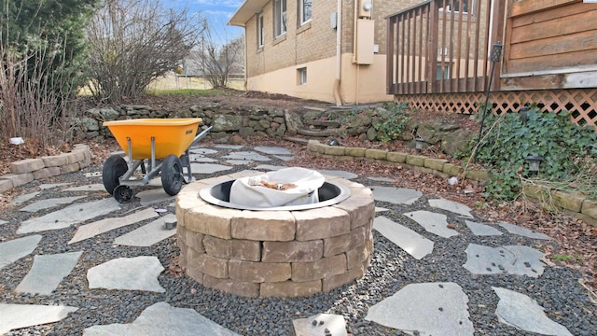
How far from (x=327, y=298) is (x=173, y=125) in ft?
6.59

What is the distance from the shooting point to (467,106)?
486cm

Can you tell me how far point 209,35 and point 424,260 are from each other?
12166mm

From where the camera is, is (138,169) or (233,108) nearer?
(138,169)

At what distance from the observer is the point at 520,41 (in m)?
4.20

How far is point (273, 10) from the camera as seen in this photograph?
11.9m

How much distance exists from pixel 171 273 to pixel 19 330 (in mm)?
706

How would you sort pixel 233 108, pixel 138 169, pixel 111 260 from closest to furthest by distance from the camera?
pixel 111 260 → pixel 138 169 → pixel 233 108

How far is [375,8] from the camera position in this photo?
7477 millimetres

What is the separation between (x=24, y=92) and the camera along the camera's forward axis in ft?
14.6

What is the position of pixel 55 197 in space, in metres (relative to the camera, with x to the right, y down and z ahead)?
(-2.27, 0.27, 3.55)

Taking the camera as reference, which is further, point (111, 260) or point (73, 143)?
point (73, 143)

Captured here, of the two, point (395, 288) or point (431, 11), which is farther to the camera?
point (431, 11)

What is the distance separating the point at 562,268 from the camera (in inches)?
88.8

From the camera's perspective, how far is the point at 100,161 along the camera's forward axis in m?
5.17

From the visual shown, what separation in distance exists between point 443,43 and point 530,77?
1.49 meters

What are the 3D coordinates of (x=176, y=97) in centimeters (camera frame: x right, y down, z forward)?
(-262, -151, 817)

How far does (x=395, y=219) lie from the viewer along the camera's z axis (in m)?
2.98

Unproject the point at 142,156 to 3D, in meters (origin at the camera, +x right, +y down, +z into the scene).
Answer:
(-1.41, -0.11, 3.44)

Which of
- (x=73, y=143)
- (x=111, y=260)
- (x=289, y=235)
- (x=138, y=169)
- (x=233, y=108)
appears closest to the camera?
(x=289, y=235)

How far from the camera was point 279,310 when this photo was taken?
183cm

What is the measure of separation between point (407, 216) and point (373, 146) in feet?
7.50

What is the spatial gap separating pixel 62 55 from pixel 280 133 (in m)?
3.54
